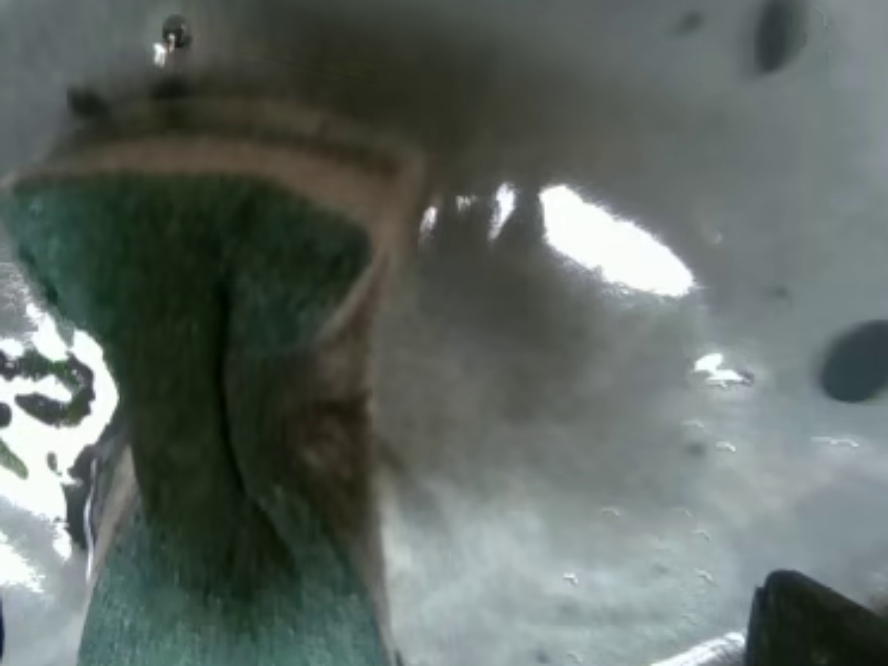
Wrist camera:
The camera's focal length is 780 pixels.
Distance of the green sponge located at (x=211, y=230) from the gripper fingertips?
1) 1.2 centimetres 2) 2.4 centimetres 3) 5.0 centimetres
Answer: 3
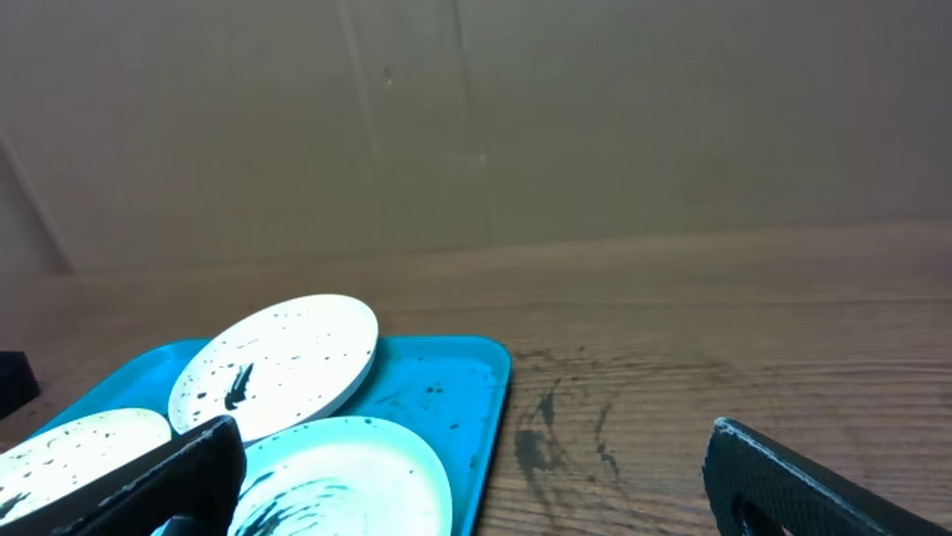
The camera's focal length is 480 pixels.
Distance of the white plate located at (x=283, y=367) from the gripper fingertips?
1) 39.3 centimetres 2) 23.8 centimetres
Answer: 1
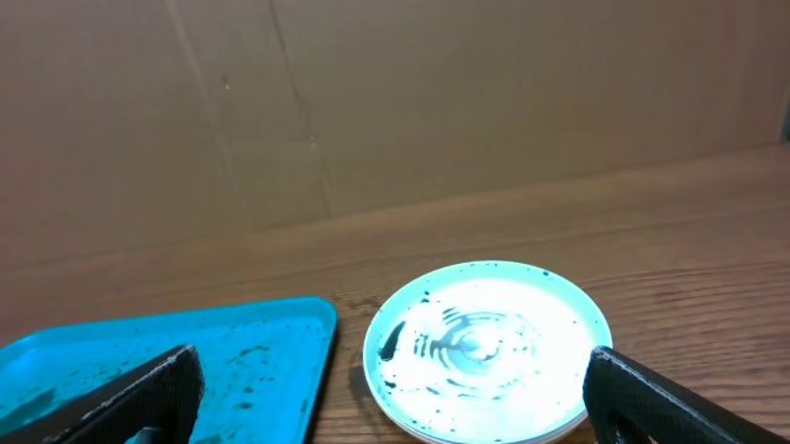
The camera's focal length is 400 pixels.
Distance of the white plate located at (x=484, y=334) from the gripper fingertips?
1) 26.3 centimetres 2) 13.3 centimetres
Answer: 1
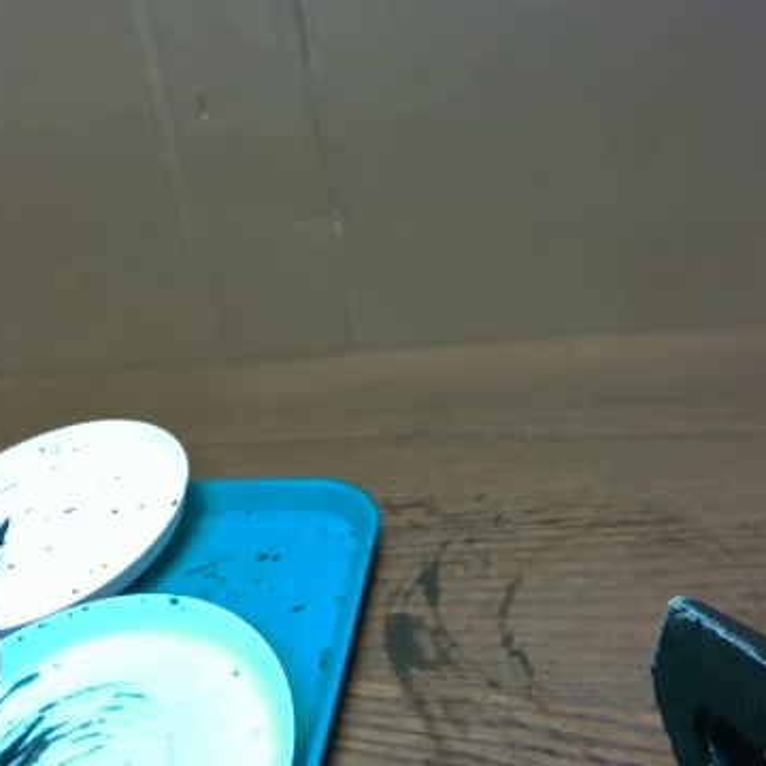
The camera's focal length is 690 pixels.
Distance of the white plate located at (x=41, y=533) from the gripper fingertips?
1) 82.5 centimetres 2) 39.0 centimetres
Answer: 2
